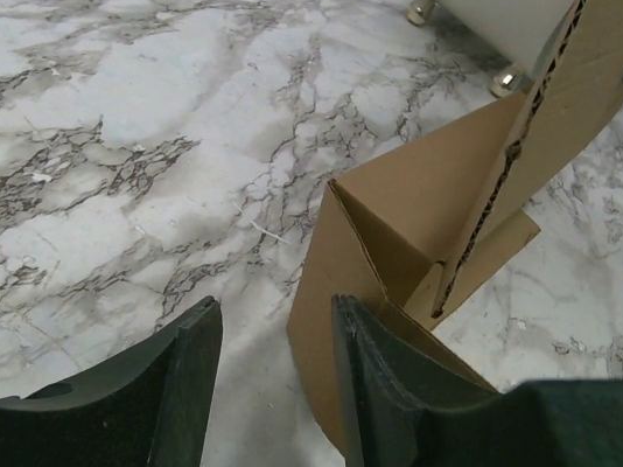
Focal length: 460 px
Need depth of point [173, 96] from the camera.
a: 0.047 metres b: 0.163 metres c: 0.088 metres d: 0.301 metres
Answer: d
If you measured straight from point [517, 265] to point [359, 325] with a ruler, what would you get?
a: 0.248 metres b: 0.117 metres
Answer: a
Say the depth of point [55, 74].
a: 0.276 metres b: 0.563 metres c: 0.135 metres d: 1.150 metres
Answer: a
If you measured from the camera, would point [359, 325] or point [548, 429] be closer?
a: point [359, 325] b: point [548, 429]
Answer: b
